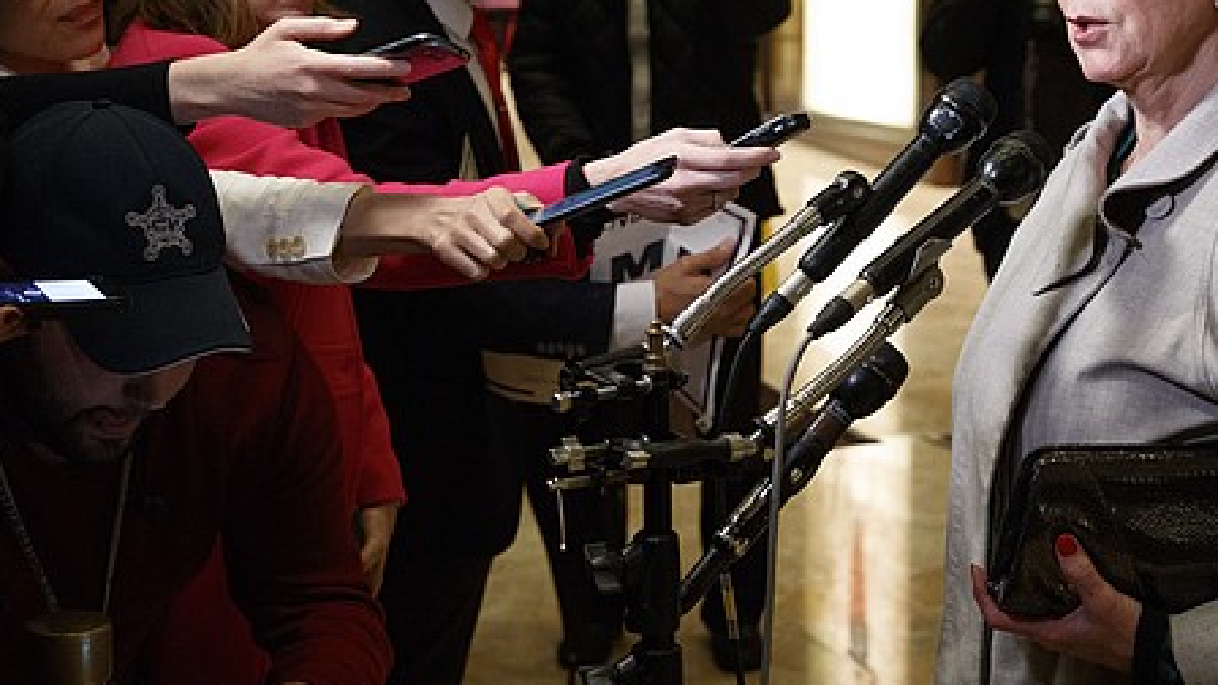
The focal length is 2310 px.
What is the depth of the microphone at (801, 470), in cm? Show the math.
Edge pixels: (898, 351), (681, 592)
Actual size across the line of sight ~ 29.0 cm
Size in the image = sqrt((898 - 681)**2 + (592 - 351)**2) = 324 px
Depth = focal length * actual size / size in the image = 2310 * 29.0 / 324 = 206.8 cm
